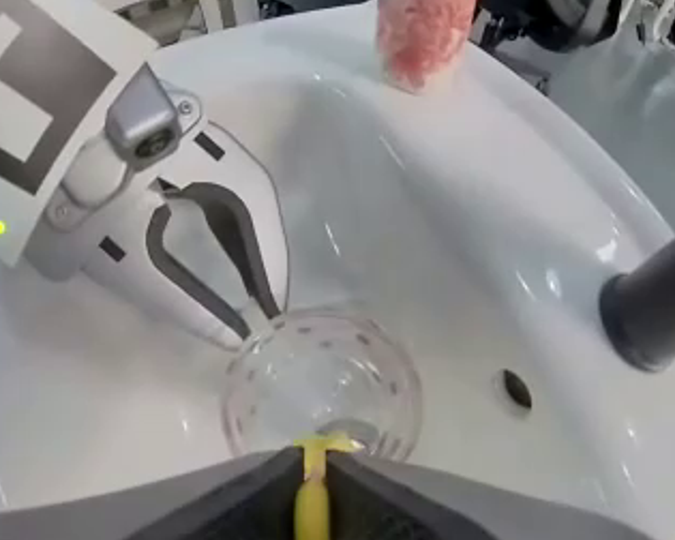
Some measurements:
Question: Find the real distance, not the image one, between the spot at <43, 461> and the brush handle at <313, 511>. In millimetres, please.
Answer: approx 245 mm

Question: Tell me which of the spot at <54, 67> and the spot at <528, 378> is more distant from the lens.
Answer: The spot at <528, 378>, it's more distant.

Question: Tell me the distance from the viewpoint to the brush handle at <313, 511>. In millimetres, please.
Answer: Estimated at 88 mm.

